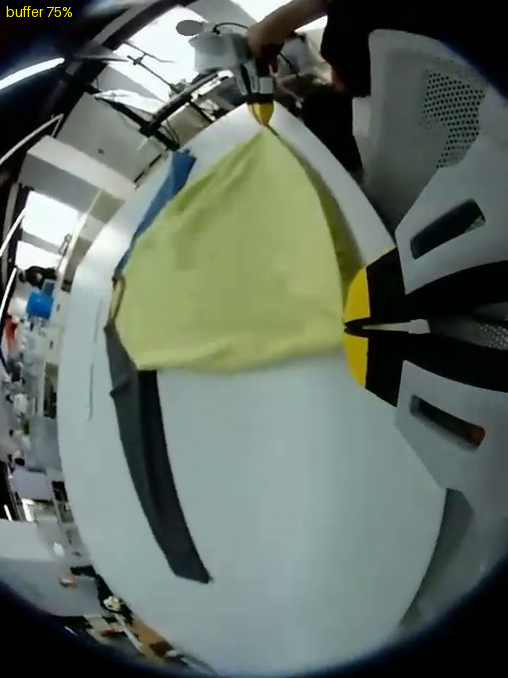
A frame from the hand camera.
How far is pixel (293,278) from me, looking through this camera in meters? 0.182
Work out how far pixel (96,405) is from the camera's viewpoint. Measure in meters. 0.365
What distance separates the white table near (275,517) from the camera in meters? 0.138
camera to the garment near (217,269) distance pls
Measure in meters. 0.235
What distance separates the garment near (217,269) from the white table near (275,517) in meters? 0.248
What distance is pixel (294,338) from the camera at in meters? 0.171
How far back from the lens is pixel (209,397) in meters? 0.206
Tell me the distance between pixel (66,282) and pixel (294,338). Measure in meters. 3.967
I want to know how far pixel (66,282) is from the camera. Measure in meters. 2.669
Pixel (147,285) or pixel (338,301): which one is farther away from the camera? pixel (147,285)
